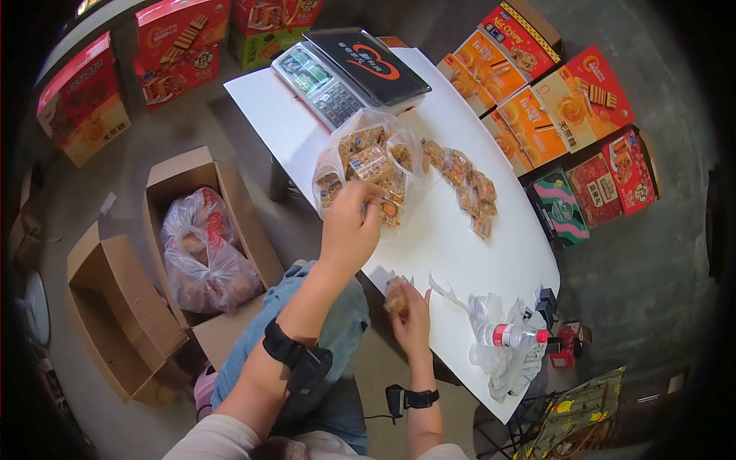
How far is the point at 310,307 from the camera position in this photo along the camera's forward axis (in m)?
0.249

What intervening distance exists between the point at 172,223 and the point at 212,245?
17.3 centimetres

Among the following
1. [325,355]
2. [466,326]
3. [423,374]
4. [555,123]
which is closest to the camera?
[325,355]

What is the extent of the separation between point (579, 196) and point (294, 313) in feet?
5.027

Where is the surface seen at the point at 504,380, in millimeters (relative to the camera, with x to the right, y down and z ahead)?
(429, 487, 521)

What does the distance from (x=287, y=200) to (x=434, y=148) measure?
1.820ft

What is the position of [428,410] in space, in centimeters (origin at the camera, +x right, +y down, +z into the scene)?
(11.5, 34.5, 32.4)

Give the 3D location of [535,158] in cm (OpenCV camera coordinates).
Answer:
(93.7, -36.3, 102.4)

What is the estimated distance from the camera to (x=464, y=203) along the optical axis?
0.643 meters

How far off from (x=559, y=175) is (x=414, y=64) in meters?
0.981

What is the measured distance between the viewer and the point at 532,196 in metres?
1.171

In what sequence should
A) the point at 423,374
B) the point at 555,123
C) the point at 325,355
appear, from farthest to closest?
the point at 555,123 > the point at 423,374 > the point at 325,355

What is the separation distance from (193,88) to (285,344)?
127.2 centimetres

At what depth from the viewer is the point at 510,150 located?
1.113 meters

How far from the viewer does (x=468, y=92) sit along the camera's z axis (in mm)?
1097

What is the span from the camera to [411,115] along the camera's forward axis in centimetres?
66.8

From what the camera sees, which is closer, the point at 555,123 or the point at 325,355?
the point at 325,355

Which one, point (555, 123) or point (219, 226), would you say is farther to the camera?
point (555, 123)

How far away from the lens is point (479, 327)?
562 mm

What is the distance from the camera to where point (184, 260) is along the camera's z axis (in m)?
0.426

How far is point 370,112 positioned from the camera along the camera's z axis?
1.477ft

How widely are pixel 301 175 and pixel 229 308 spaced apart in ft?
1.211
